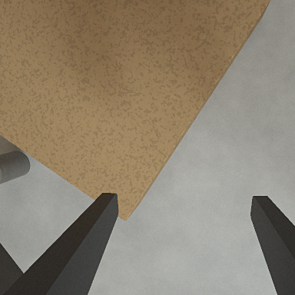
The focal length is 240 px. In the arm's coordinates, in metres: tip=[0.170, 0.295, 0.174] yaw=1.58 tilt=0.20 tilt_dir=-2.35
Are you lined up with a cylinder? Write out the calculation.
Cylinder: pixel (6, 168)
Where the gripper would land: (202, 154)
Error right in the image ≈ -0.195 m
Error up in the image ≈ -0.017 m
Image right, in the arm's axes = (cos(yaw), sin(yaw)) = (cos(1.58), sin(1.58)) = (-0.009, 1.000)
Image up, in the arm's axes = (-sin(yaw), cos(yaw)) = (-1.000, -0.009)
Move = error right × image right + error up × image up = -0.195 × (-0.009, 1.000) + (-0.017) × (-1.000, -0.009) = (0.019, -0.195) m
New position = tip + move = (0.170, 0.295) + (0.019, -0.195) = (0.189, 0.100) m
Distance to move = √(0.019² + (-0.195)²) = 0.196 m
Lined up (within 0.02 m)? 0.196 ≥ 0.02, so no
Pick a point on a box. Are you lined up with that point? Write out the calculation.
Box: pixel (107, 82)
Where the gripper would land: (202, 154)
Error right in the image ≈ -0.077 m
Error up in the image ≈ 0.066 m
Image right, in the arm's axes = (cos(yaw), sin(yaw)) = (cos(1.58), sin(1.58)) = (-0.009, 1.000)
Image up, in the arm's axes = (-sin(yaw), cos(yaw)) = (-1.000, -0.009)
Move = error right × image right + error up × image up = -0.077 × (-0.009, 1.000) + 0.066 × (-1.000, -0.009) = (-0.065, -0.078) m
New position = tip + move = (0.170, 0.295) + (-0.065, -0.078) = (0.105, 0.217) m
Distance to move = √((-0.065)² + (-0.078)²) = 0.102 m
Lined up (within 0.02 m)? 0.102 ≥ 0.02, so no
